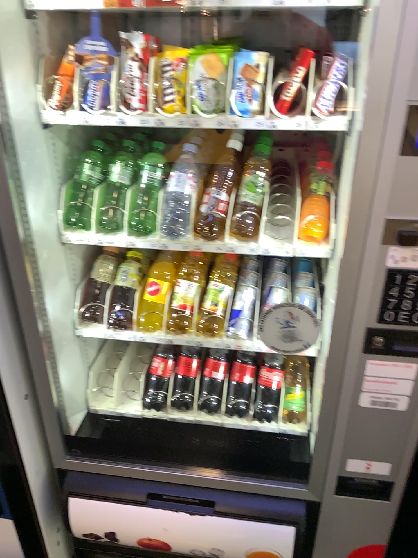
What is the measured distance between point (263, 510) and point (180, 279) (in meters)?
0.61

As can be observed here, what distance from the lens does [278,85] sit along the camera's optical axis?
96 centimetres

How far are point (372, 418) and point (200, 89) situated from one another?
30.9 inches

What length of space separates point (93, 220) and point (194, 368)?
50 centimetres

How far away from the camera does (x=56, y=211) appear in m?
1.10

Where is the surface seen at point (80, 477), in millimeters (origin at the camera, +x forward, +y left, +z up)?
(1222, 336, -538)

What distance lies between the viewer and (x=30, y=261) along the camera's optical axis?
3.29 ft

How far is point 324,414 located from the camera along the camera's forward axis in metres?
1.00

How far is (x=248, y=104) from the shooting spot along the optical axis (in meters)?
0.93

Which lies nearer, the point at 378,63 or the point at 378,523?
the point at 378,63

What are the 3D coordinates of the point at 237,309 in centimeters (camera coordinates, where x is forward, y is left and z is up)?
(120, -8, -9)

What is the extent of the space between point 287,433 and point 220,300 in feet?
1.35

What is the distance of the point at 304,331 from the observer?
0.95m

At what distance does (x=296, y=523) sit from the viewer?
3.68ft

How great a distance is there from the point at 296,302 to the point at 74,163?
645 mm

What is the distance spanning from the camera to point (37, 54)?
94 centimetres

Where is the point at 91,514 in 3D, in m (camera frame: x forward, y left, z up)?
(1.20, 0.30, -0.62)

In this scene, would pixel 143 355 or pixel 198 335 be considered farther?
pixel 143 355

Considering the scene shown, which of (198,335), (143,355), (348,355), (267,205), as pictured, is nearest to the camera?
(348,355)

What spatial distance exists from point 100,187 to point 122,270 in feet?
0.80

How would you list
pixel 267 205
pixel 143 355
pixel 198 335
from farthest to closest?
pixel 143 355 → pixel 267 205 → pixel 198 335

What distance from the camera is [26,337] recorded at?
1058mm
